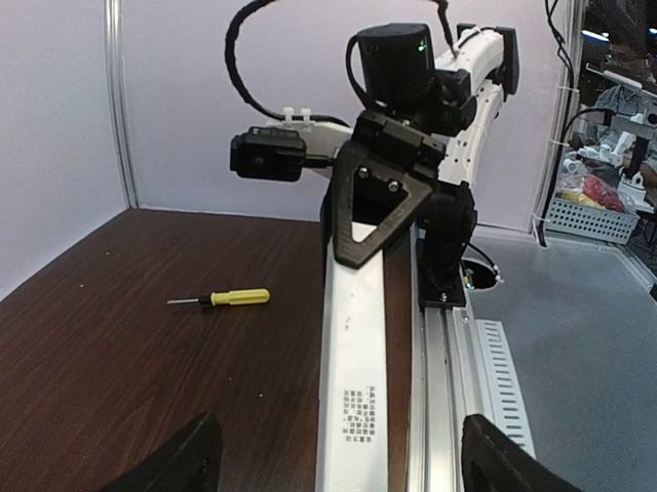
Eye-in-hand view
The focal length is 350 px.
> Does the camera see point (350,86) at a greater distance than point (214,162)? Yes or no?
no
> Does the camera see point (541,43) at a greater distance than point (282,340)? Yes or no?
yes
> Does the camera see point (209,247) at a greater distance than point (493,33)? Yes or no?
yes
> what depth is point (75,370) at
33.2 cm
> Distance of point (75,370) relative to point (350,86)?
66.2 cm
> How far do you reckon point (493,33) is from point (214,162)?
63.2 cm
